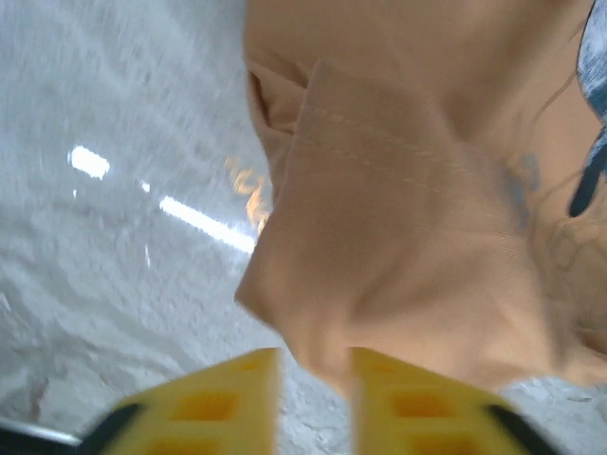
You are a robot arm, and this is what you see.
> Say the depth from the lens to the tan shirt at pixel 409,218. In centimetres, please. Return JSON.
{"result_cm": 14.3}
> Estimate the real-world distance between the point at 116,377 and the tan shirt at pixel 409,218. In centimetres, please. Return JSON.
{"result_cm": 20.0}
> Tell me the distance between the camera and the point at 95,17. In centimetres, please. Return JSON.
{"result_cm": 13.6}
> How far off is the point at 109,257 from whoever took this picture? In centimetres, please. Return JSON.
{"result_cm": 18.4}
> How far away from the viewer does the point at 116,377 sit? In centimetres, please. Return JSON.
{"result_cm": 22.4}
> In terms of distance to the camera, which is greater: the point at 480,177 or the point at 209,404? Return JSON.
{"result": "point at 480,177"}
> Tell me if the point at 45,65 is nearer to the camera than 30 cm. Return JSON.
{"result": true}
